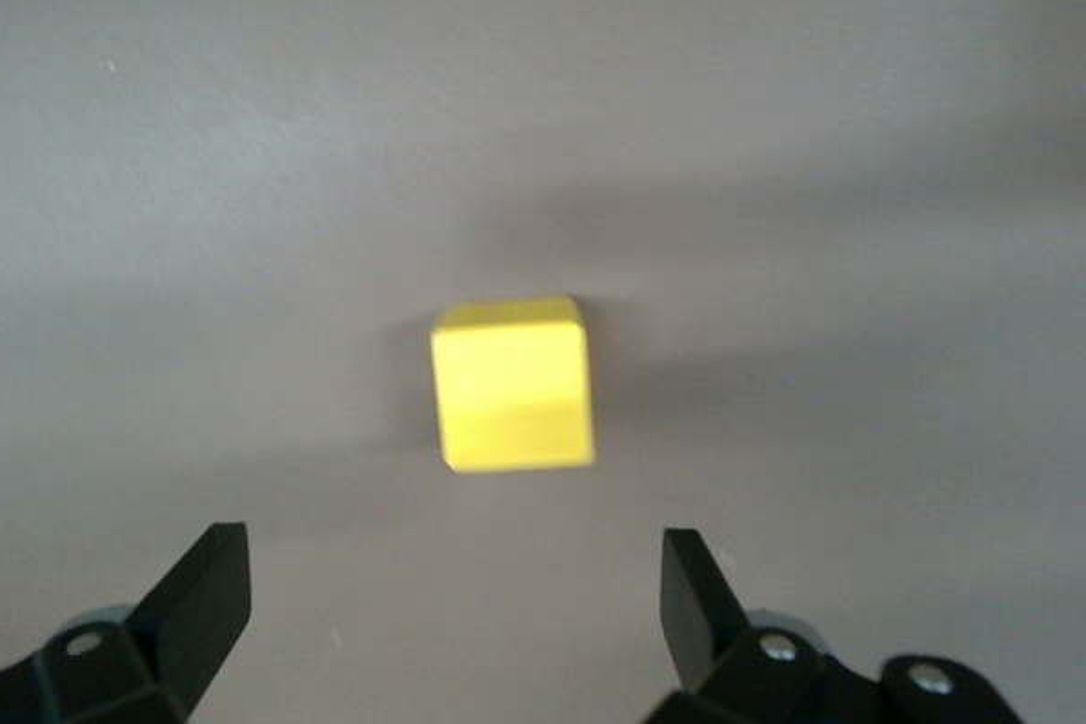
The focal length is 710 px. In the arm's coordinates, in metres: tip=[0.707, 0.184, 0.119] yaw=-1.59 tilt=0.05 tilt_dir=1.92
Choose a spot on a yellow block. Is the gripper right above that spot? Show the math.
Yellow block: at (510, 361)
Going straight down, the gripper lands at: (483, 444)
Gap right in the picture: about 0.009 m
Gap up in the picture: about 0.028 m
Picture right, in the arm's axes = (cos(yaw), sin(yaw)) = (cos(-1.59), sin(-1.59)) = (-0.019, -1.000)
Picture up, in the arm's axes = (-sin(yaw), cos(yaw)) = (1.000, -0.019)
Move = gap right * picture right + gap up * picture up = 0.009 * (-0.019, -1.000) + 0.028 * (1.000, -0.019) = (0.028, -0.010) m
Goal = tip + move = (0.707, 0.184) + (0.028, -0.010) = (0.735, 0.174) m
Length of the move = sqrt(0.028^2 + (-0.010)^2) = 0.030 m
Lined up (within 0.02 m)? 0.030 >= 0.02, so no
